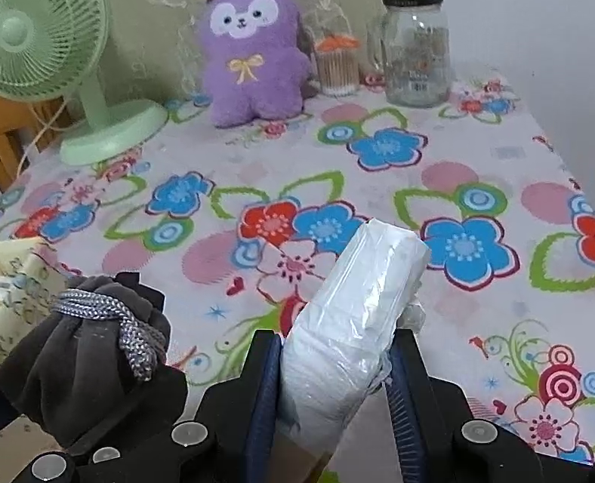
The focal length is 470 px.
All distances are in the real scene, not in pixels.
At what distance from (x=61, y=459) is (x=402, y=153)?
0.43 metres

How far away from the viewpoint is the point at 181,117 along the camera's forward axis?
63.9 centimetres

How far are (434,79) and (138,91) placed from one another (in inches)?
18.63

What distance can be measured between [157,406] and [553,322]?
250 mm

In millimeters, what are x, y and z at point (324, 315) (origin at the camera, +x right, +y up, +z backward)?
(7, -19, -115)

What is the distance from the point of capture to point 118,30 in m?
0.64

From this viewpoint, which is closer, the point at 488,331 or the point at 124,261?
the point at 488,331

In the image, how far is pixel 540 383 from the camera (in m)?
0.24

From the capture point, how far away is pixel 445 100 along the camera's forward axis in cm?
53.7

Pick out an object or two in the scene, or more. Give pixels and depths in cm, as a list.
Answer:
- white plastic-wrapped soft pack (355, 322): 11.1 cm

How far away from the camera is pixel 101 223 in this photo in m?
0.46

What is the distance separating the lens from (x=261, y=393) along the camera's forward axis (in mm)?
93

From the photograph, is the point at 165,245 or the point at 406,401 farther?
the point at 165,245

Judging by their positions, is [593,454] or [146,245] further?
[146,245]

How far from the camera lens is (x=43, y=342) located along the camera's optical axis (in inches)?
5.12

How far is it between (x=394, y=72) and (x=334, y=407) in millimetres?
485

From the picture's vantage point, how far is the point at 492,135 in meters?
0.46

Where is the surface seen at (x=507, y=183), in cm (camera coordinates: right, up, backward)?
(19.0, 5.2, -38.9)
